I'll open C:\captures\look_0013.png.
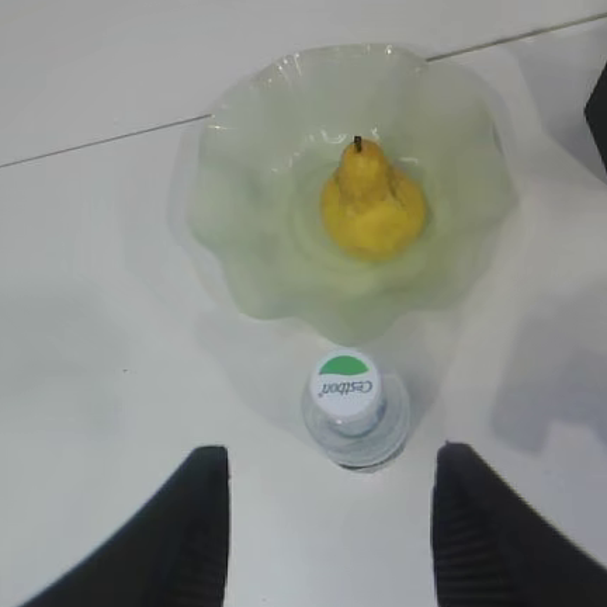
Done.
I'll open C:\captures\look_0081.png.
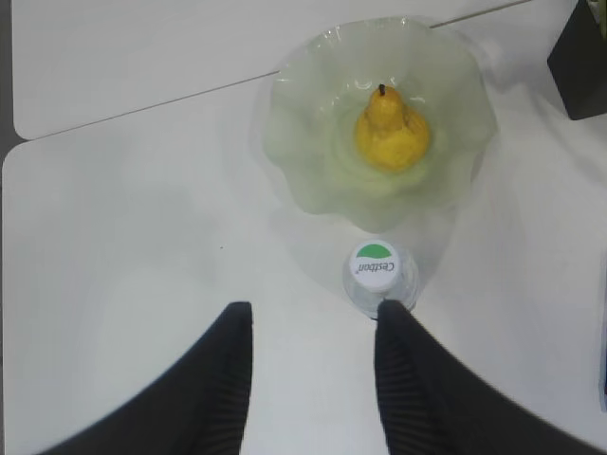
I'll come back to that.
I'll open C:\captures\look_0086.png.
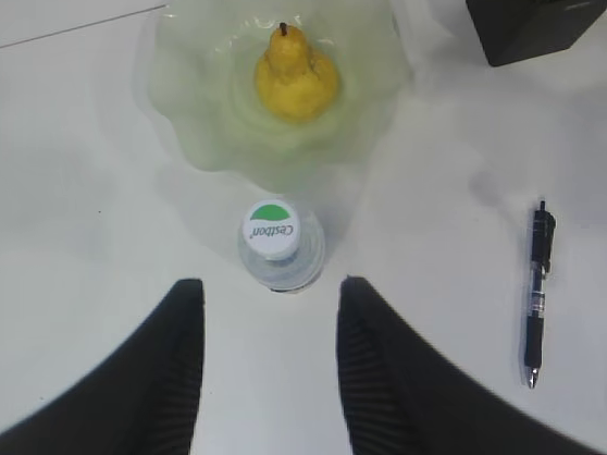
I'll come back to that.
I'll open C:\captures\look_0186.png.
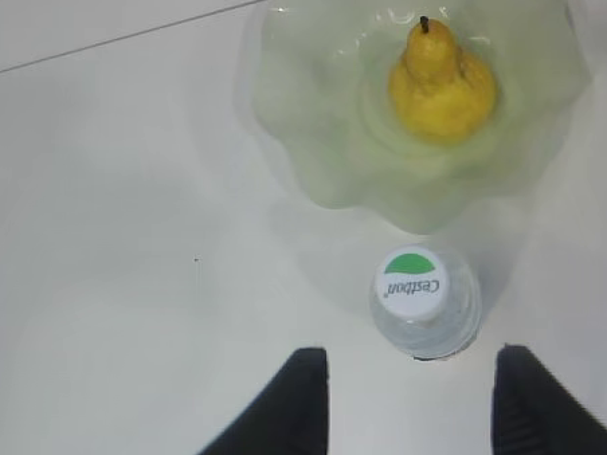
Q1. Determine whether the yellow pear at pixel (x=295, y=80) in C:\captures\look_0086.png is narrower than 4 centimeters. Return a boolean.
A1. False

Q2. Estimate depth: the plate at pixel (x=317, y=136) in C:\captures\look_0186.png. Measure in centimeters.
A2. Looks like 45.7 centimeters.

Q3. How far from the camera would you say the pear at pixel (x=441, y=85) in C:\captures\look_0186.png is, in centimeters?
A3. Its depth is about 41.4 centimeters.

